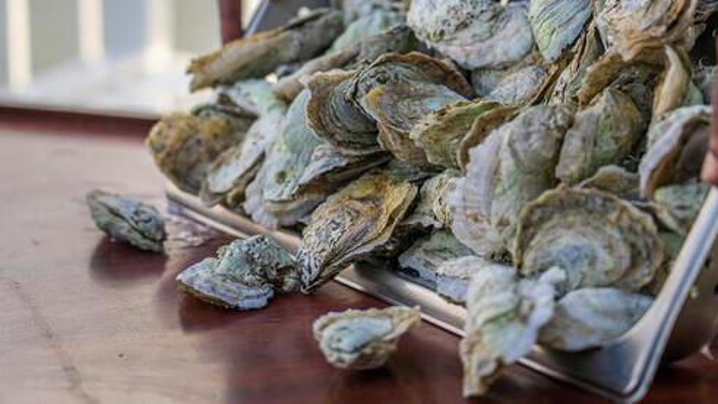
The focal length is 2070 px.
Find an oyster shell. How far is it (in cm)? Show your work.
Pixel: (266, 50)
Endpoints: (192, 78), (342, 22)
Span in the image = √((342 - 192)² + (78 - 22)²) = 160 px
Physical span ≈ 10.7 cm
Distance = focal length · physical span / span in the image = 2070 · 10.7 / 160 = 138.4 cm
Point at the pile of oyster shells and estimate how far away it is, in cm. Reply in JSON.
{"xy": [473, 136], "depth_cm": 109.5}
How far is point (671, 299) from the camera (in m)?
0.976
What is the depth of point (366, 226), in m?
1.152
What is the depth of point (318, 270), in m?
1.149
